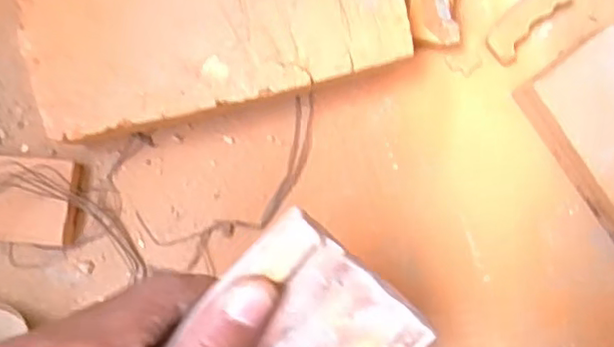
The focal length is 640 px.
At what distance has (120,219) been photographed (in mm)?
373

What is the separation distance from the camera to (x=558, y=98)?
13.74 inches

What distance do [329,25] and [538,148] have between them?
0.155 m

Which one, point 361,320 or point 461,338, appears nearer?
point 361,320

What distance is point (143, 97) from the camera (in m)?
0.322

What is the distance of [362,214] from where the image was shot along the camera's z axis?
379 millimetres

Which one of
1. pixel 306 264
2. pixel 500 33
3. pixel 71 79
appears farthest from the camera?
pixel 500 33

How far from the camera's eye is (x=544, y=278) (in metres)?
0.390

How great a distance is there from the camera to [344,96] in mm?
378

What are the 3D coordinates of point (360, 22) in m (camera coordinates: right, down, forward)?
(0.028, -0.079, 0.329)

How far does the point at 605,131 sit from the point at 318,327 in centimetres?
22.6

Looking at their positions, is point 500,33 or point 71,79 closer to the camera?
point 71,79

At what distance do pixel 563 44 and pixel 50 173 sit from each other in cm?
30.8

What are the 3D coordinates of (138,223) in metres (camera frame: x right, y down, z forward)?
(-0.095, 0.028, 0.374)

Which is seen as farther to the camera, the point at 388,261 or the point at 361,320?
the point at 388,261

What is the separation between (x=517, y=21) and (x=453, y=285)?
0.164 m

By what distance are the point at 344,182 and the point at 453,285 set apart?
92mm

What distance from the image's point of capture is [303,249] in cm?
20.2

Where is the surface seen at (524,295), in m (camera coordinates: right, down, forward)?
(0.136, 0.076, 0.390)

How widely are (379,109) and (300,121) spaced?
4.8 cm

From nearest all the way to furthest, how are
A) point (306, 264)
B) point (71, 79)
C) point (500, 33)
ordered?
point (306, 264)
point (71, 79)
point (500, 33)

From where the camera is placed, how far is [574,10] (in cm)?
38.9

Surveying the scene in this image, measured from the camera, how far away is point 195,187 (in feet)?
1.231
